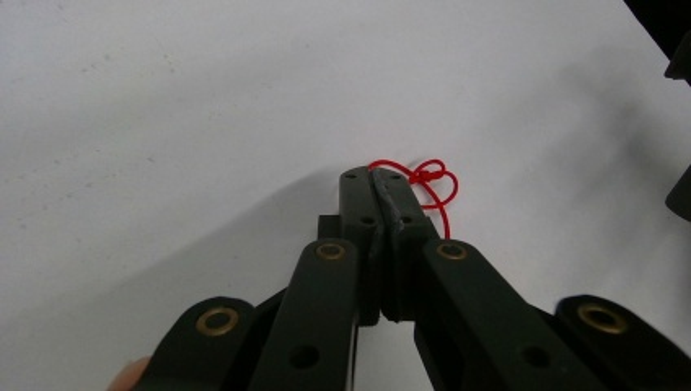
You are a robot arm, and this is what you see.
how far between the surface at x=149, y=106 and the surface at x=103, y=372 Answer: roughly 0.069 metres
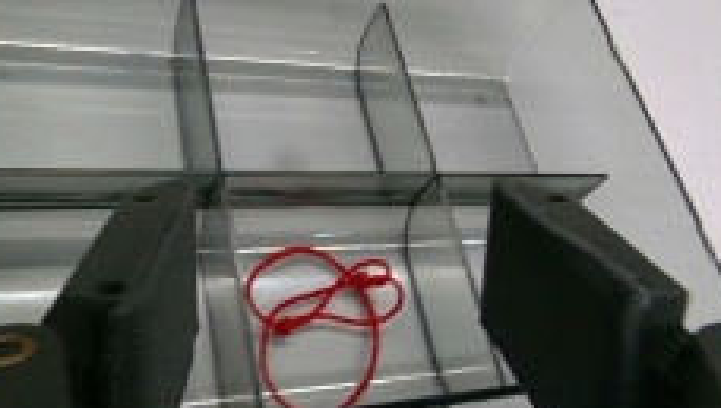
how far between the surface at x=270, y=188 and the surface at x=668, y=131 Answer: roughly 0.178 metres
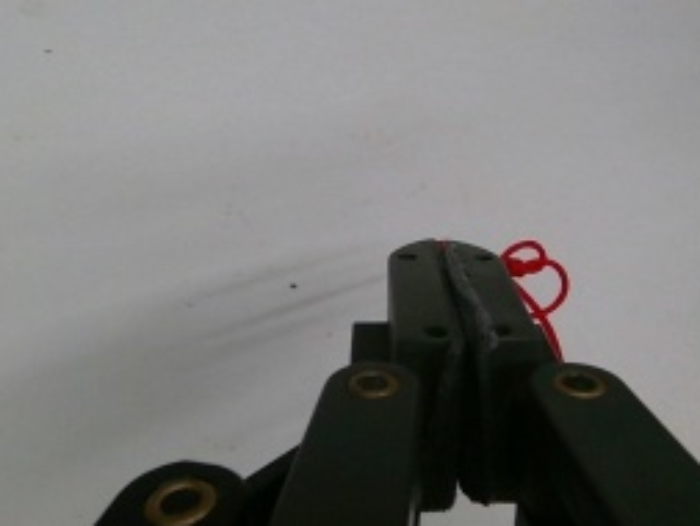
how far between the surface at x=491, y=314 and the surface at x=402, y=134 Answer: roughly 0.129 metres
